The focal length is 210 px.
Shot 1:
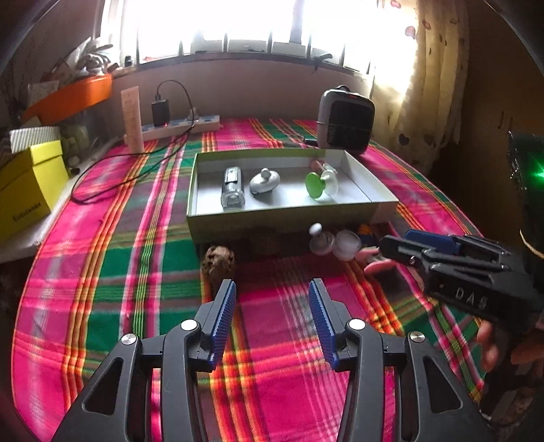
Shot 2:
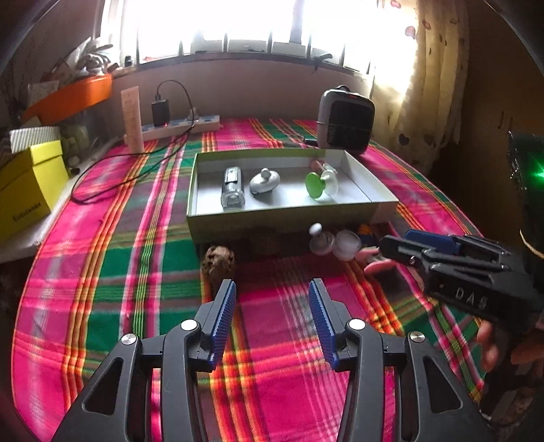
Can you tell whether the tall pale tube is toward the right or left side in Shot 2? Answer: Left
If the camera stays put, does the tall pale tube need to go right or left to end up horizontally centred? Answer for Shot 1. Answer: Right
